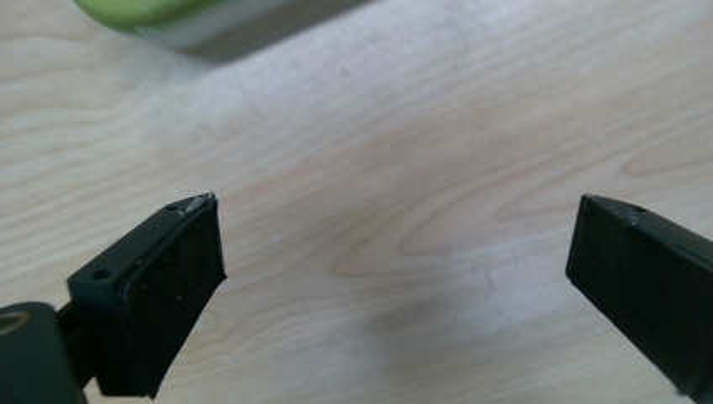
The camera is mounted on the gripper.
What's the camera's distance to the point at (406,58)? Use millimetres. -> ~132 millimetres
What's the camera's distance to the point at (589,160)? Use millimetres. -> ~136 millimetres
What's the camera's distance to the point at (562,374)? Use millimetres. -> ~154 millimetres
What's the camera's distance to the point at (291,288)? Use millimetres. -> ~152 millimetres
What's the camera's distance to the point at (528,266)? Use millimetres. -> ~146 millimetres
